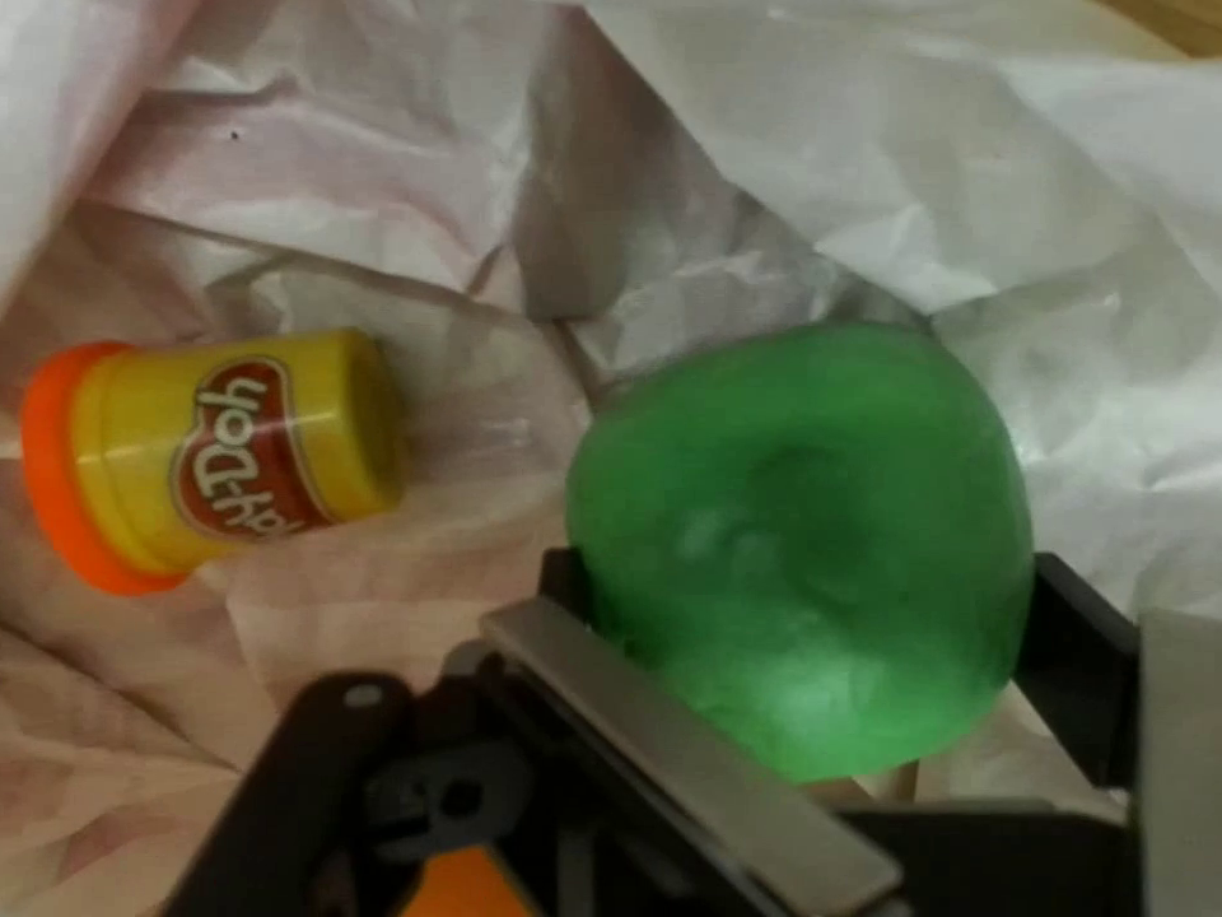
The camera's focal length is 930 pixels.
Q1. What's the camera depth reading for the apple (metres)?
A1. 0.132

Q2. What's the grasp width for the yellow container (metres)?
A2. 0.041

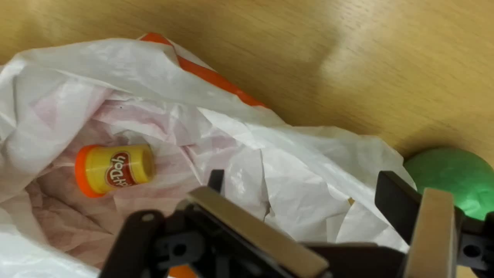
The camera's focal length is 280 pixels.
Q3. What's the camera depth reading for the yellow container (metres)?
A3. 0.259

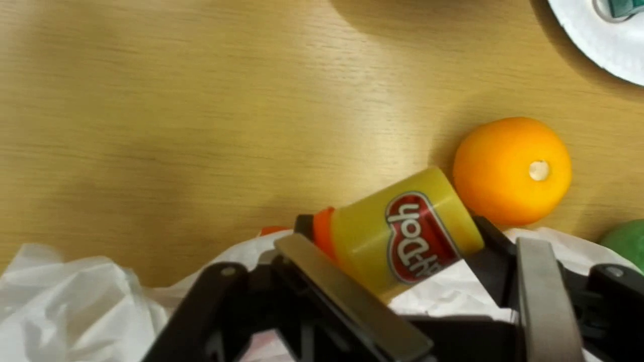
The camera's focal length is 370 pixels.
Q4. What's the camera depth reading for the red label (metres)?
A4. 0.134

